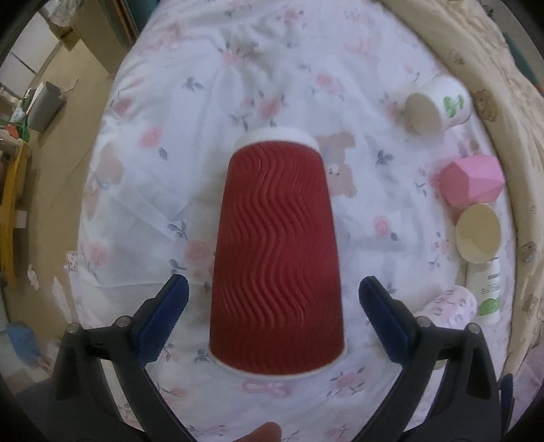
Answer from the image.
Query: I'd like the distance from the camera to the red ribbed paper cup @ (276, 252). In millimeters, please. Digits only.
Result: 91
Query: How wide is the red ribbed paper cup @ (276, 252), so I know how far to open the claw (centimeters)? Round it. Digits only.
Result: 6
